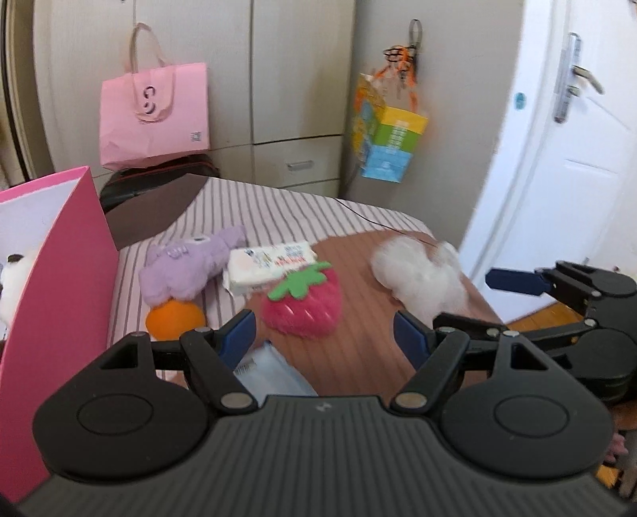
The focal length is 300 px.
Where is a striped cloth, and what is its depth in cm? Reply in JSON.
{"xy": [275, 216], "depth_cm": 36.5}
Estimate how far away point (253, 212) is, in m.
0.371
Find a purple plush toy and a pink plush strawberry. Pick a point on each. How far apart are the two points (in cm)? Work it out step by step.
Purple plush toy: pixel (178, 270), depth ~ 19.5 cm
Pink plush strawberry: pixel (303, 306), depth ~ 21.2 cm
Difference across the image ~ 9.3 cm
Depth difference = 21.2 - 19.5 = 1.7 cm
Distance = sqrt(difference across the image**2 + depth difference**2) = sqrt(9.3**2 + 1.7**2) = 9.5 cm
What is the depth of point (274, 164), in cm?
103.0
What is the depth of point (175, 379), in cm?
18.1
